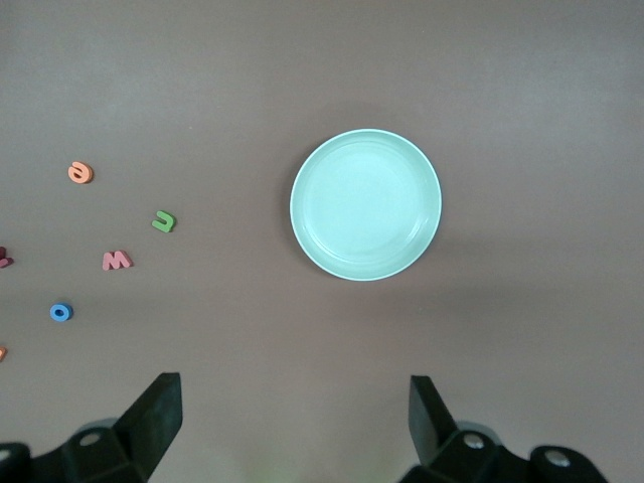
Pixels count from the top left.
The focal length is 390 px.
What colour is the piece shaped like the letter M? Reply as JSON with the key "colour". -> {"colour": "pink"}
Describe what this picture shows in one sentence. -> A light turquoise round plate and several small colourful letter-shaped pieces lie on a plain grey-brown surface, with two black gripper fingers visible at the bottom.
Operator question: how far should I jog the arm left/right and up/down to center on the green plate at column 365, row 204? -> right: 70 mm, up: 69 mm
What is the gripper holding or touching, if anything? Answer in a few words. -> Nothing; it is empty.
